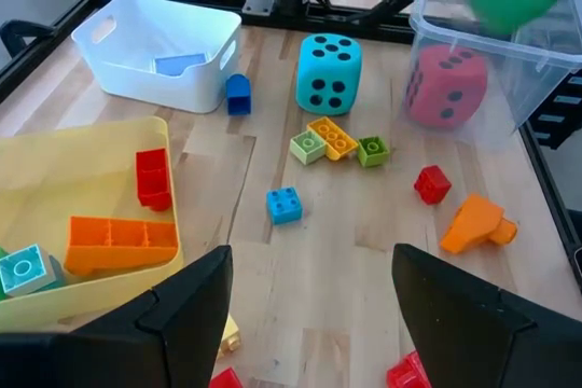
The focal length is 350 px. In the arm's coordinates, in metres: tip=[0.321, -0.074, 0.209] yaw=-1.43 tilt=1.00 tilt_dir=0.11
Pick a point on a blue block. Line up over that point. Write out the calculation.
Blue block: at (285, 206)
Going straight down, the gripper lands at: (282, 383)
Gap right in the image ~ 0.000 m
Gap up in the image ~ 0.167 m
Image right, in the arm's axes = (cos(yaw), sin(yaw)) = (cos(-1.43), sin(-1.43)) = (0.140, -0.990)
Image up, in the arm's axes = (-sin(yaw), cos(yaw)) = (0.990, 0.140)
Move = gap right * image right + gap up * image up = 0.000 * (0.140, -0.990) + 0.167 * (0.990, 0.140) = (0.165, 0.023) m
New position = tip + move = (0.321, -0.074) + (0.165, 0.023) = (0.486, -0.051) m
Length of the move = sqrt(0.165**2 + 0.023**2) = 0.167 m
Lined up before the move (within 0.02 m)? 0.167 >= 0.02, so no
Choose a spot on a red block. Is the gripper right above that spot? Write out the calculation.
Red block: at (433, 184)
Going straight down, the gripper lands at: (282, 383)
Gap right in the image ~ 0.166 m
Gap up in the image ~ 0.195 m
Image right, in the arm's axes = (cos(yaw), sin(yaw)) = (cos(-1.43), sin(-1.43)) = (0.140, -0.990)
Image up, in the arm's axes = (-sin(yaw), cos(yaw)) = (0.990, 0.140)
Move = gap right * image right + gap up * image up = 0.166 * (0.140, -0.990) + 0.195 * (0.990, 0.140) = (0.216, -0.137) m
New position = tip + move = (0.321, -0.074) + (0.216, -0.137) = (0.537, -0.211) m
Length of the move = sqrt(0.216**2 + (-0.137)**2) = 0.256 m
Lined up (within 0.02 m)? 0.256 >= 0.02, so no
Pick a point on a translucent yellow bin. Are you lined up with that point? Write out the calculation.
Translucent yellow bin: at (18, 182)
Going straight down, the gripper lands at: (282, 383)
Gap right in the image ~ -0.304 m
Gap up in the image ~ 0.200 m
Image right, in the arm's axes = (cos(yaw), sin(yaw)) = (cos(-1.43), sin(-1.43)) = (0.140, -0.990)
Image up, in the arm's axes = (-sin(yaw), cos(yaw)) = (0.990, 0.140)
Move = gap right * image right + gap up * image up = -0.304 * (0.140, -0.990) + 0.200 * (0.990, 0.140) = (0.155, 0.329) m
New position = tip + move = (0.321, -0.074) + (0.155, 0.329) = (0.476, 0.255) m
Length of the move = sqrt(0.155**2 + 0.329**2) = 0.364 m
Lined up (within 0.02 m)? 0.364 >= 0.02, so no
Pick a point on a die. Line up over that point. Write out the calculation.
Die: at (330, 60)
Going straight down, the gripper lands at: (282, 383)
Gap right in the image ~ 0.053 m
Gap up in the image ~ 0.348 m
Image right, in the arm's axes = (cos(yaw), sin(yaw)) = (cos(-1.43), sin(-1.43)) = (0.140, -0.990)
Image up, in the arm's axes = (-sin(yaw), cos(yaw)) = (0.990, 0.140)
Move = gap right * image right + gap up * image up = 0.053 * (0.140, -0.990) + 0.348 * (0.990, 0.140) = (0.352, -0.004) m
New position = tip + move = (0.321, -0.074) + (0.352, -0.004) = (0.673, -0.078) m
Length of the move = sqrt(0.352**2 + (-0.004)**2) = 0.352 m
Lined up before the move (within 0.02 m)? 0.352 >= 0.02, so no
